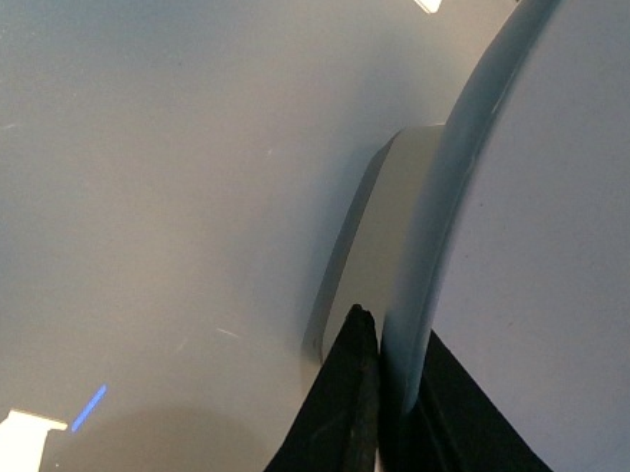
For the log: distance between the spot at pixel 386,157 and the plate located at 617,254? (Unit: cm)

38.4 centimeters

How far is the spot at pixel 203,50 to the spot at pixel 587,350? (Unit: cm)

36.1 centimeters

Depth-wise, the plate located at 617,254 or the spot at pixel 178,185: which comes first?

the plate located at 617,254

